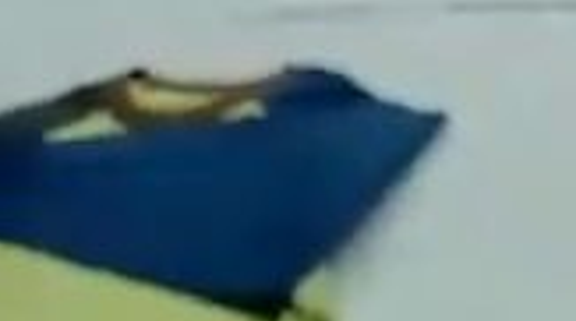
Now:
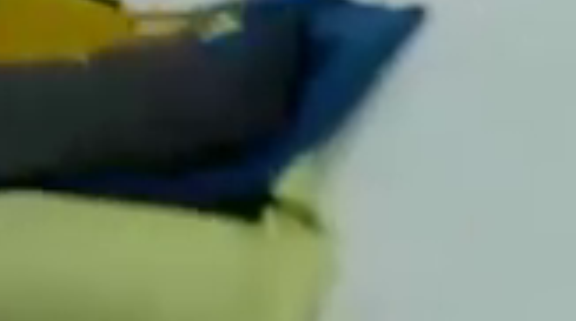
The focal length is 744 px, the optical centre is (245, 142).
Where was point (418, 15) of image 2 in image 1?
[438, 122]
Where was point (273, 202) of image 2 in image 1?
[290, 307]
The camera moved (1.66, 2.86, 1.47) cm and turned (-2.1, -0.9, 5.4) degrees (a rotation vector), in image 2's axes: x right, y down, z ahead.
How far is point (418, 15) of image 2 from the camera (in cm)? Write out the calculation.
In image 1: (438, 122)
Lens distortion: small
Without the rotation = (438, 122) rotated by (2.1, 0.9, -5.4) degrees = (447, 76)
Shift in y = 76 − 15 = 61 px
Pixels from centre = 76 − 142 = -66 px
Depth = (focal length × move down − pixels from centre × move ahead) / shift = (744 × 2.86 − (-66) × 1.47) / 61 = (2127.84 − (-97.02)) / 61 = 2224.86 / 61 = 36.5 cm
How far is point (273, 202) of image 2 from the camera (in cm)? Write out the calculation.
In image 1: (290, 307)
Lens distortion: small
Without the rotation = (290, 307) rotated by (2.1, 0.9, -5.4) degrees = (315, 273)
Shift in y = 273 − 202 = 71 px
Pixels from centre = 273 − 142 = 131 px
Depth = (focal length × move down − pixels from centre × move ahead) / shift = (744 × 2.86 − 131 × 1.47) / 71 = (2127.84 − 192.57) / 71 = 1935.27 / 71 = 27.3 cm
